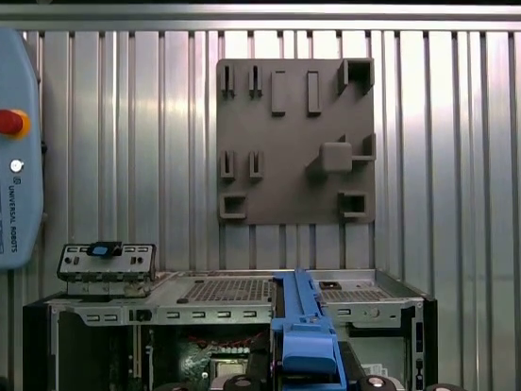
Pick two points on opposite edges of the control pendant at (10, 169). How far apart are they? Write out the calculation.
Actual span: about 28.9 cm
Opposite edges: (10, 29), (10, 268)
Apparent span = 268 - 29 = 239 px
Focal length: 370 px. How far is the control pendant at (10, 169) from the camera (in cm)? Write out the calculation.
Distance = focal length * actual span / apparent span = 370 * 28.9 / 239 = 44.7 cm
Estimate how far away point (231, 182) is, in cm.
48.1
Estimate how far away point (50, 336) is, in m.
0.319
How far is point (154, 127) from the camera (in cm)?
49.2
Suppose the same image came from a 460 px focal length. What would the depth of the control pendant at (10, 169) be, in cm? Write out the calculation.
Distance = focal length * actual span / apparent span = 460 * 28.9 / 239 = 55.6 cm
